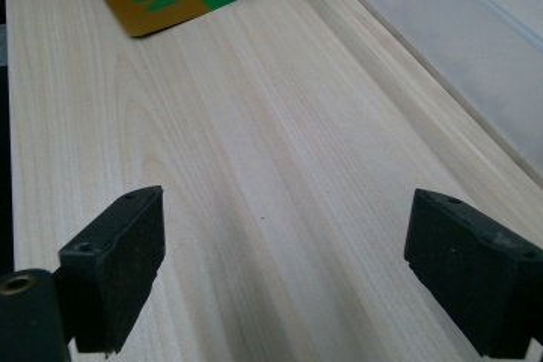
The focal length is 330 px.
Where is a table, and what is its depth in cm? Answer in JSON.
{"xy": [251, 151], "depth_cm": 16.5}
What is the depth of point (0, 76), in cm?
29.2
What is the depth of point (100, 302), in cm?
6.4
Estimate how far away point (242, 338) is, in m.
0.12
